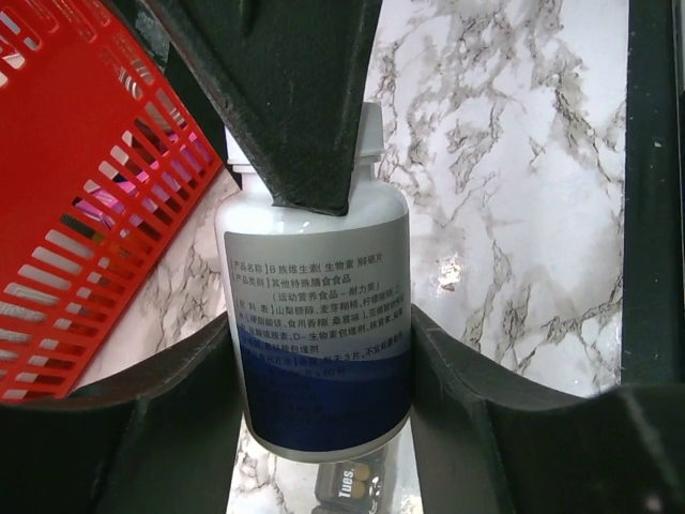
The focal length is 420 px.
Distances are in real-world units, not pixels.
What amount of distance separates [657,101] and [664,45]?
5.7cm

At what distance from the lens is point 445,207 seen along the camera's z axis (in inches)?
13.03

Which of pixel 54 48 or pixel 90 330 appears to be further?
pixel 90 330

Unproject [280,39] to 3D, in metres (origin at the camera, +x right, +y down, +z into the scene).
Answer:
(-0.012, -0.041, 0.077)

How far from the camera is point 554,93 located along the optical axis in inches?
13.51

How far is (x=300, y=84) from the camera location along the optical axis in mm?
81

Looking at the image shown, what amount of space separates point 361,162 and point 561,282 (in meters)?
0.230

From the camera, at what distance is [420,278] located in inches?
12.32

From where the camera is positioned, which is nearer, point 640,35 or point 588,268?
point 588,268

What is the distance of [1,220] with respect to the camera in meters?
0.269

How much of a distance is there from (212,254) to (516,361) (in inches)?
10.73

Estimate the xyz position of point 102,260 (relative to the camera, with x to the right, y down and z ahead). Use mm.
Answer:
(-203, -1, 348)

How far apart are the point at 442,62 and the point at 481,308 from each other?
24.8 cm

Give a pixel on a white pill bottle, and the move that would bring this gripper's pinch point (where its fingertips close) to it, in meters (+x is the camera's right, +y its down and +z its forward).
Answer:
(318, 321), offset (0.000, -0.005, -0.050)

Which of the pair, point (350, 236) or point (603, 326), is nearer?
point (350, 236)

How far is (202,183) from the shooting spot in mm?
410

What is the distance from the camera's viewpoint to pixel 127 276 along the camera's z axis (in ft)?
1.242

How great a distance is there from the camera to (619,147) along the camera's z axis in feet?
1.003
